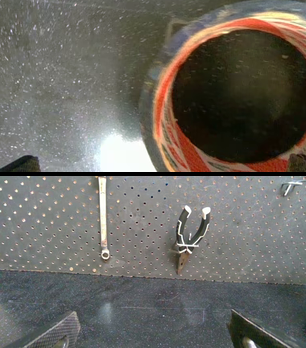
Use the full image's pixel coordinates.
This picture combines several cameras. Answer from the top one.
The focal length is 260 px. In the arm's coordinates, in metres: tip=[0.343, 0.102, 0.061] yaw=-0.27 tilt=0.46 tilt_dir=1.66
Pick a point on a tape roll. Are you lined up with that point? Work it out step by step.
Tape roll: at (189, 164)
Going straight down, the gripper lands at: (169, 149)
Gap right in the image ≈ 0.008 m
Gap up in the image ≈ -0.010 m
Image right, in the arm's axes = (cos(yaw), sin(yaw)) = (cos(-0.27), sin(-0.27)) = (0.964, -0.267)
Image up, in the arm's axes = (-sin(yaw), cos(yaw)) = (0.267, 0.964)
Move = gap right × image right + gap up × image up = 0.008 × (0.964, -0.267) + (-0.010) × (0.267, 0.964) = (0.005, -0.012) m
Goal = tip + move = (0.343, 0.102) + (0.005, -0.012) = (0.348, 0.090) m
Distance to move = √(0.005² + (-0.012)²) = 0.013 m
Lined up (within 0.02 m)? 0.013 < 0.02, so yes
